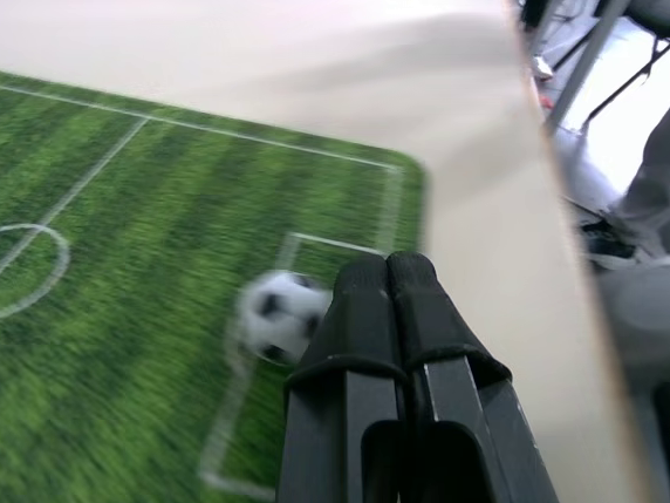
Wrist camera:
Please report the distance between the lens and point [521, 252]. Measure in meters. 0.157 meters
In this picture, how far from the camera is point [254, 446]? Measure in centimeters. 10.3 centimeters
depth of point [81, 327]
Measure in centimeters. 12.2 centimeters
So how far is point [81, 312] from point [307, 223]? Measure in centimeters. 7.2 centimeters
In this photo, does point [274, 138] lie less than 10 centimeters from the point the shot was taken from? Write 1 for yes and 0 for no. 0
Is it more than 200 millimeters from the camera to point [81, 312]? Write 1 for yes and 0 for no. 0
